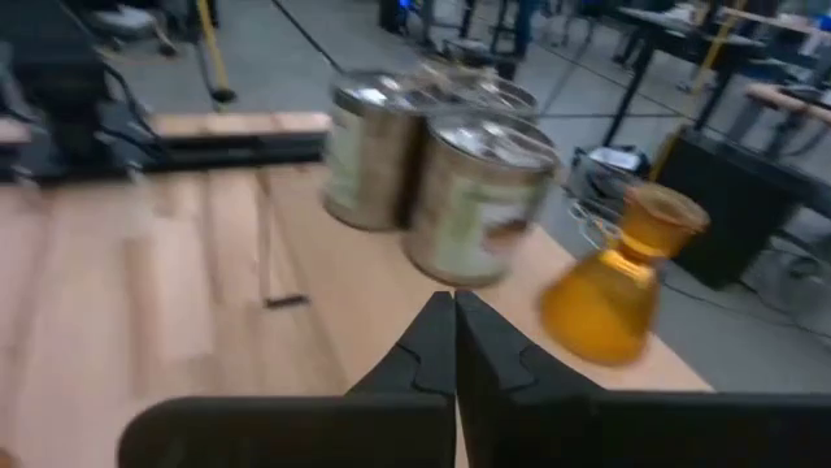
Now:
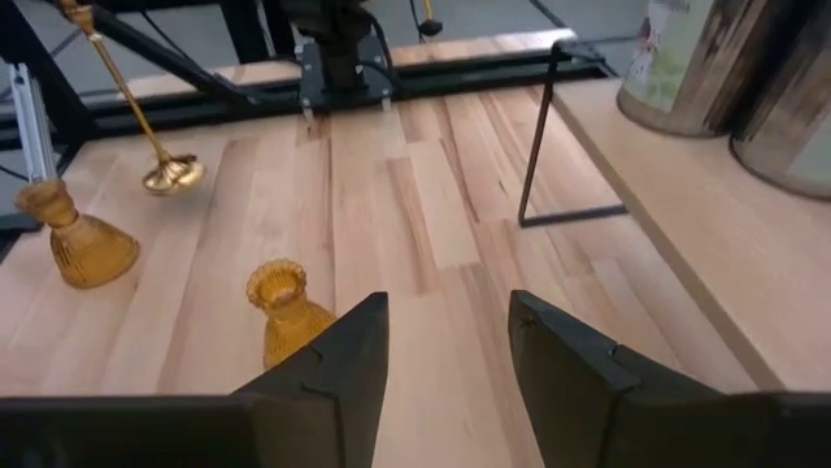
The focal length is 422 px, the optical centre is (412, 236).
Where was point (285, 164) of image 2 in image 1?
out of view
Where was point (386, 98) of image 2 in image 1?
[134, 169]
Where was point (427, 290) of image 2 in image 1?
[146, 391]
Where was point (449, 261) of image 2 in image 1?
[178, 355]
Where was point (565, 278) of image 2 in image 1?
[302, 360]
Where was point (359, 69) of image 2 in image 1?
[102, 137]
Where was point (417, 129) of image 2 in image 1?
[170, 203]
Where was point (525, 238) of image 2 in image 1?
[268, 321]
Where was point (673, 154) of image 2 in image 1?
[356, 247]
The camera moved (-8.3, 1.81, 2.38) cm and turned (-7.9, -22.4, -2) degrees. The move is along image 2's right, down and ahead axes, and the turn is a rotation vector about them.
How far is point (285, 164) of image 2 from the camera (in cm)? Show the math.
In image 1: out of view, so can't triangulate
Estimated depth ≈ 51.0 cm
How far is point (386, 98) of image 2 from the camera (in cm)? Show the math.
In image 1: (134, 169)
Lens distortion: small
Without the rotation = (134, 169) rotated by (7.9, 22.4, 2) degrees = (329, 116)
Parallax in x = 329 - 386 = -57 px
Pixels from centre = 329 - 412 = -83 px
Depth = (focal length × move right - pixels from centre × move ahead) / parallax = (422 × (-8.3) - (-83) × 2.38) / (-57) = (-3502.6 - (-197.54)) / (-57) = -3305.06 / (-57) = 58.0 cm
